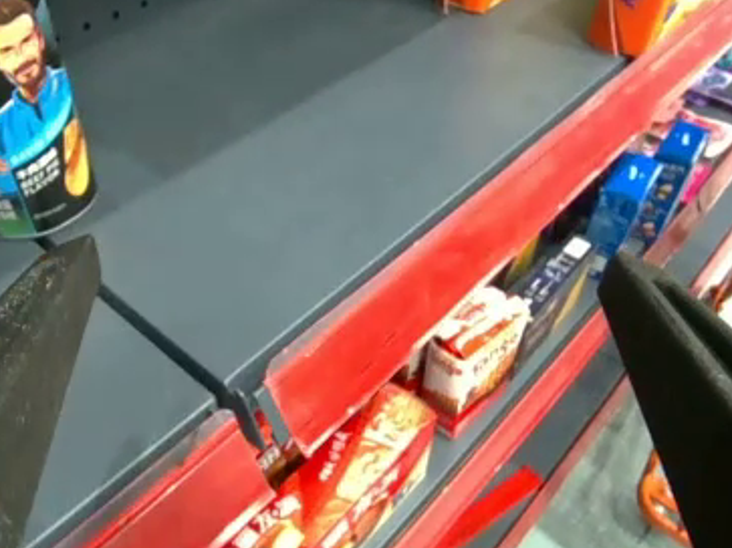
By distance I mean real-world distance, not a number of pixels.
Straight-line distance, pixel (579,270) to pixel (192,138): 0.55 metres.
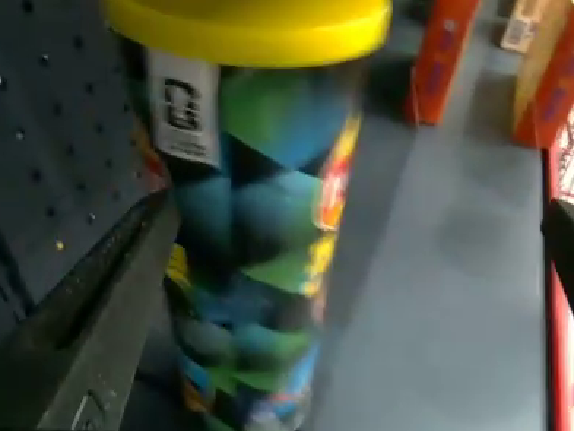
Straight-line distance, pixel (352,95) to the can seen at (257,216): 0.04 metres.
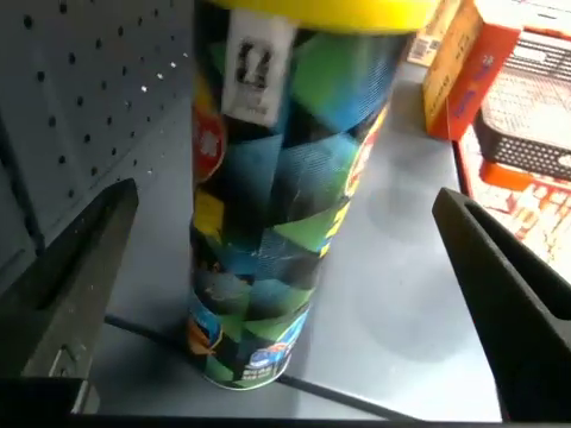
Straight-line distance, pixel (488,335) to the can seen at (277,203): 0.07 metres.
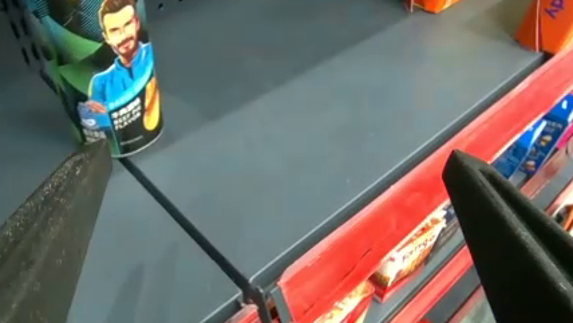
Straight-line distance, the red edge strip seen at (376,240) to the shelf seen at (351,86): 0.14 metres.
